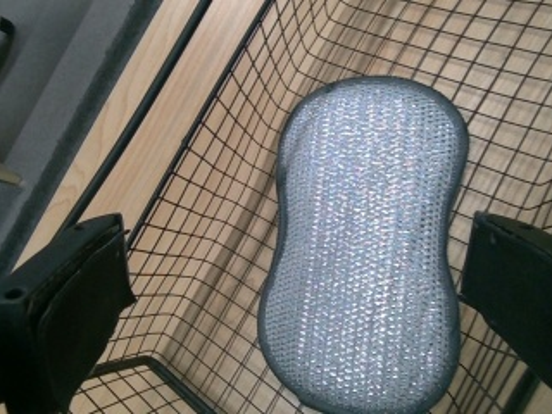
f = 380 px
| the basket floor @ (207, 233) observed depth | 24 cm. |
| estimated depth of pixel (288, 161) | 21 cm. |
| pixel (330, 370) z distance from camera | 18 cm. |
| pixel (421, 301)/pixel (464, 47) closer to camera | Pixel (421, 301). |
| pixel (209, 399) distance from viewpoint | 22 cm. |
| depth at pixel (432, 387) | 17 cm. |
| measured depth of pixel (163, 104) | 28 cm. |
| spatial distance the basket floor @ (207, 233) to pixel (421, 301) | 13 cm. |
